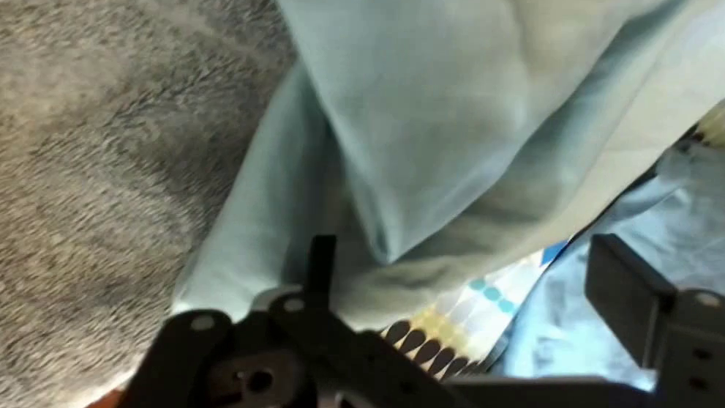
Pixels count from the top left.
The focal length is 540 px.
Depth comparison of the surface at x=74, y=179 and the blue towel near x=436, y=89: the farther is the surface at x=74, y=179.
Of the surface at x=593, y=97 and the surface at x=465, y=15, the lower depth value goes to the surface at x=465, y=15.
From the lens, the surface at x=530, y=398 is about 0.092m away.
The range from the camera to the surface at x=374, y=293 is 0.174m.
